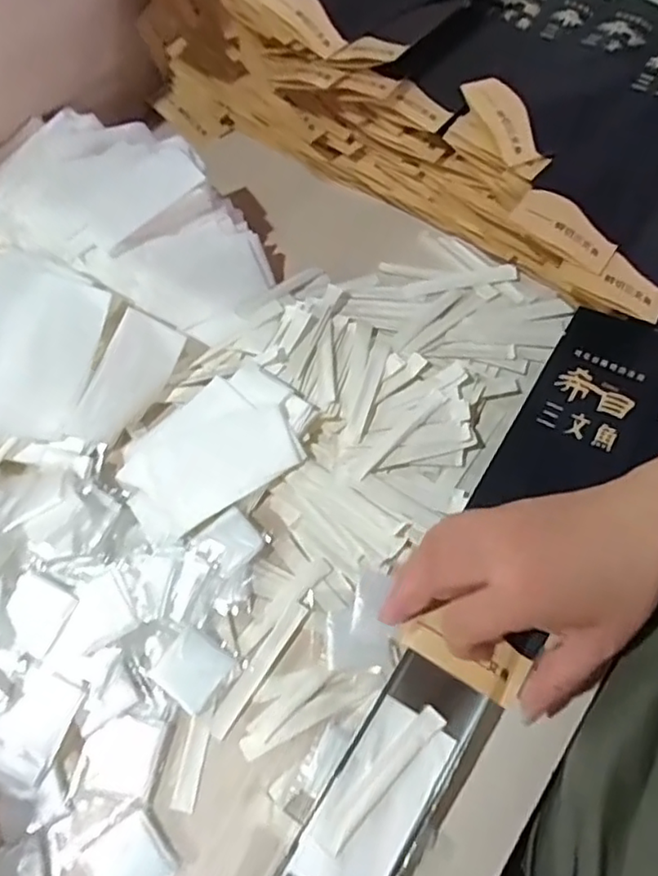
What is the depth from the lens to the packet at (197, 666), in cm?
38.0
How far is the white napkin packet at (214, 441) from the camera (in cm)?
43.8
